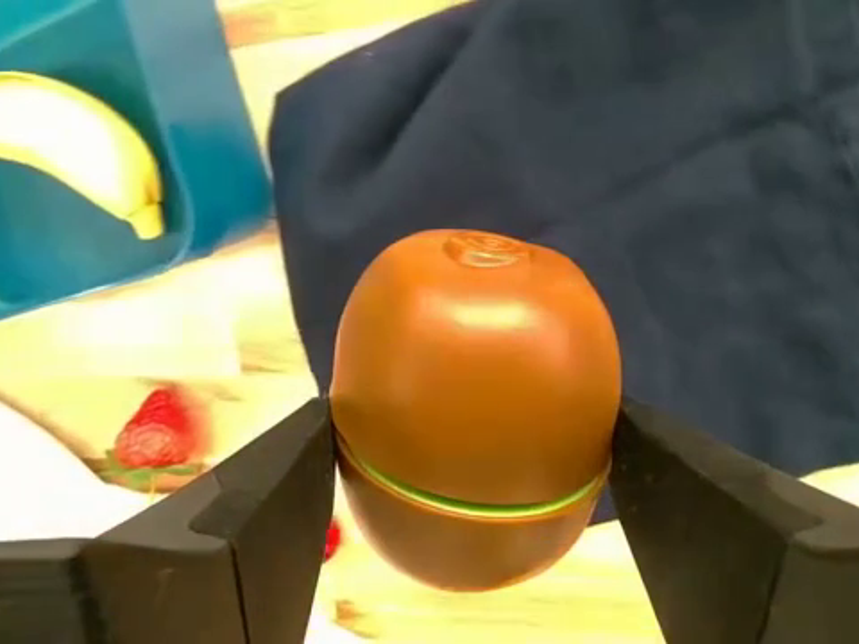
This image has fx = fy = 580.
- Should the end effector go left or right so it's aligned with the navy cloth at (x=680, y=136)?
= right
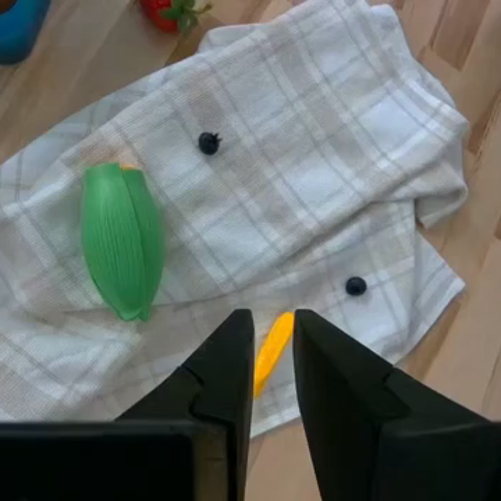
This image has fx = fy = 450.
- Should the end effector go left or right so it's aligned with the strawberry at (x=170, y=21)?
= left
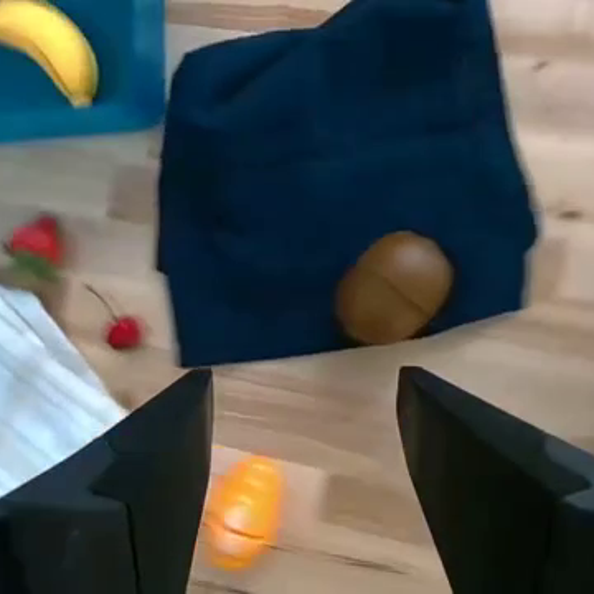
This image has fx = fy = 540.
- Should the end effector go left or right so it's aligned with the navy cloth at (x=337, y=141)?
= right
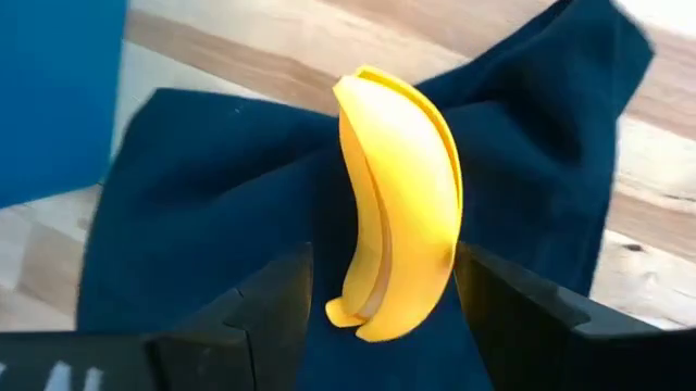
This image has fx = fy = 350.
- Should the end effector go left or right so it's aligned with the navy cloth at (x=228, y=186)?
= left
